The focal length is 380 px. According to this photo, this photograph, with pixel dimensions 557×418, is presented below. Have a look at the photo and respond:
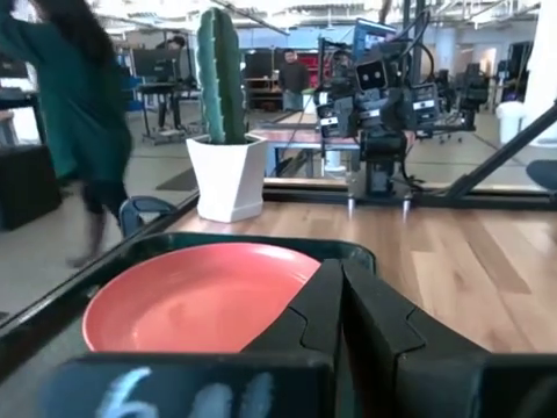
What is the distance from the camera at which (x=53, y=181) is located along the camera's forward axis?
3.61 m

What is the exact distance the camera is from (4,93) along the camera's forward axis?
3.86 metres

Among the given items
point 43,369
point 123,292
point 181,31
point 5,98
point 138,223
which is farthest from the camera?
point 181,31

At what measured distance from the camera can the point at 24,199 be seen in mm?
3351

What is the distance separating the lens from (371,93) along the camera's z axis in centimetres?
56.2

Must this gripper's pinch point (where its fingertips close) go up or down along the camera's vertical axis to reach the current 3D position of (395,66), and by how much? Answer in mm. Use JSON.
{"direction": "up", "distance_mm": 238}

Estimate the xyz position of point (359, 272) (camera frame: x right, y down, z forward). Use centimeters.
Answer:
(2.1, 1.6, 9.4)

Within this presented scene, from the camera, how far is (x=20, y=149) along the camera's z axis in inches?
131.55

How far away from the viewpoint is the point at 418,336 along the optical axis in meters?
0.06

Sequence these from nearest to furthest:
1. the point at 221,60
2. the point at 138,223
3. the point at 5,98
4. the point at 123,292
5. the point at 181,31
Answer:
the point at 123,292 → the point at 221,60 → the point at 138,223 → the point at 5,98 → the point at 181,31

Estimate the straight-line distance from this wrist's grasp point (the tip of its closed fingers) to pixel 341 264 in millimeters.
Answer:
8

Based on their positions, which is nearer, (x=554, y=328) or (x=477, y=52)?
(x=554, y=328)

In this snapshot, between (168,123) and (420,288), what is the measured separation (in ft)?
18.29

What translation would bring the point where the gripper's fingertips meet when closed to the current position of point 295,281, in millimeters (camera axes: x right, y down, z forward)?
(1, 64, 330)

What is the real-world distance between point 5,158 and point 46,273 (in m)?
1.30

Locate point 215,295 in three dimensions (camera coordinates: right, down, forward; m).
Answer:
(-0.073, 0.101, 0.445)

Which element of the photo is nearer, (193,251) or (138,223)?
(193,251)

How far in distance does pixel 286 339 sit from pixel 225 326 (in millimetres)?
345

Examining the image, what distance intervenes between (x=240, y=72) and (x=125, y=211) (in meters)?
0.32

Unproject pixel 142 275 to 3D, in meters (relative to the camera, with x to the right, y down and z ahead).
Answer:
(-0.157, 0.077, 0.449)

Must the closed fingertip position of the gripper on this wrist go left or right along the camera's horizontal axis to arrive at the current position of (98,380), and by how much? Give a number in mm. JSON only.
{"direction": "left", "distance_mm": 36}

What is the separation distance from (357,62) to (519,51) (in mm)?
4451

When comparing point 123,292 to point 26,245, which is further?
point 26,245

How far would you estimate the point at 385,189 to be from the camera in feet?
2.41

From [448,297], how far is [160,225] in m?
0.47

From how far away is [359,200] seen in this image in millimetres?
732

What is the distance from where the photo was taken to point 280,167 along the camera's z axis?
199.0cm
